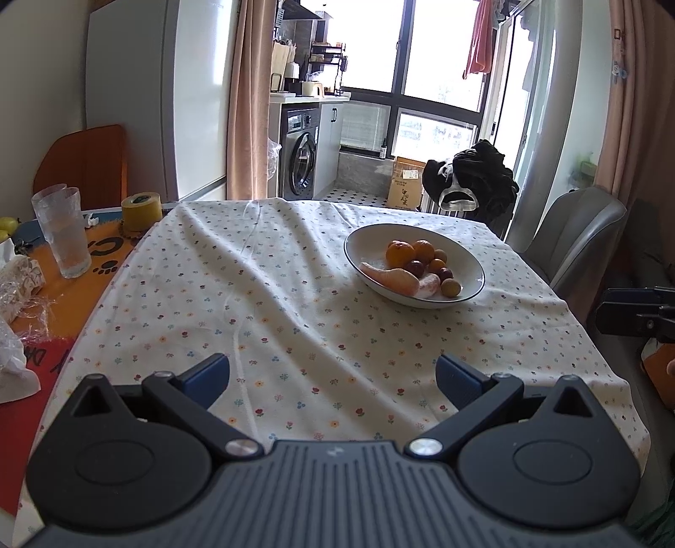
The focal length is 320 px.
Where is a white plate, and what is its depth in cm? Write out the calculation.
Location: (366, 244)
Opposite edges: (344, 245), (482, 288)
Apparent span = √((482 - 344)² + (288 - 245)²) = 145 px
True span ≈ 20.2 cm
Depth = focal length · true span / apparent span = 320 · 20.2 / 145 = 44.6 cm
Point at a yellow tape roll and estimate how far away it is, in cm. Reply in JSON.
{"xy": [141, 210], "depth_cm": 47.9}
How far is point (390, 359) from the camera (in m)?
0.322
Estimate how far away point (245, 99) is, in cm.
111.0
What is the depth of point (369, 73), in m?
2.468
